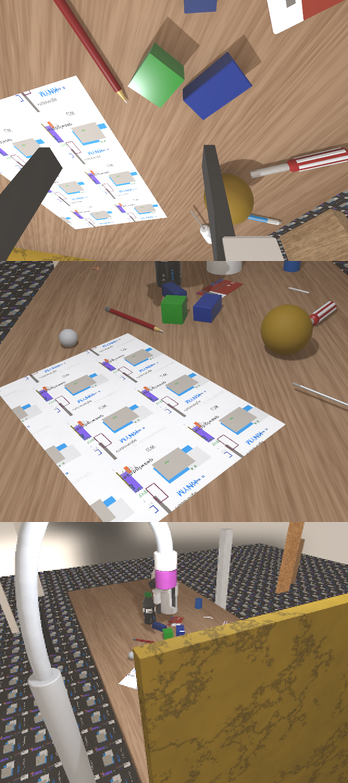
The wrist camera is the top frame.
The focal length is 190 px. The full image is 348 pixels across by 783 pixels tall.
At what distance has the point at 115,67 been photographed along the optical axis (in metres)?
0.18

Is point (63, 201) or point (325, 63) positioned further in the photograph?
point (63, 201)

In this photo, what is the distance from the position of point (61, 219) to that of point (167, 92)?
1.240 ft

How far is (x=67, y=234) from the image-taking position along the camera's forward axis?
0.42 metres

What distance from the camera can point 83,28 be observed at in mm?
162

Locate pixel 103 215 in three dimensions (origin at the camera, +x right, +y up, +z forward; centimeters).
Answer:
(-13.9, -16.8, 36.4)

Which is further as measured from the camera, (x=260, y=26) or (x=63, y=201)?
(x=63, y=201)

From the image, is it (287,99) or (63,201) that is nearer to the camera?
(287,99)

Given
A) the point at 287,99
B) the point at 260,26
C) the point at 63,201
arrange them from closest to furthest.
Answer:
the point at 260,26, the point at 287,99, the point at 63,201

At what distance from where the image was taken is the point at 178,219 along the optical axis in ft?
1.20

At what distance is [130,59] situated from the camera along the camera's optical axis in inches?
6.99

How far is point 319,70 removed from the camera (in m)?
0.18

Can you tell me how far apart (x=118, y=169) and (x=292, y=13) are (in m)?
0.27

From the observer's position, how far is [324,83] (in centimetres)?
18.8

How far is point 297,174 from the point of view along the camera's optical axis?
0.27m

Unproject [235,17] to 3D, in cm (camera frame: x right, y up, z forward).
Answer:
(5.1, 9.4, 15.4)

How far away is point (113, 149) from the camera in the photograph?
251 millimetres

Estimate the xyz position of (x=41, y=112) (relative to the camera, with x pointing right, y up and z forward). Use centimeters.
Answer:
(-15.4, 2.1, 21.7)

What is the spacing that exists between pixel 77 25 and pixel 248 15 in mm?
142

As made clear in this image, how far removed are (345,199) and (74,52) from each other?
2334mm

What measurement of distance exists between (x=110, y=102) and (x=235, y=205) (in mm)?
191

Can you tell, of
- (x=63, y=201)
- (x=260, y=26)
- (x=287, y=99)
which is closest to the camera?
(x=260, y=26)

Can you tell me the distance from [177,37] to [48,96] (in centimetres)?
15.3
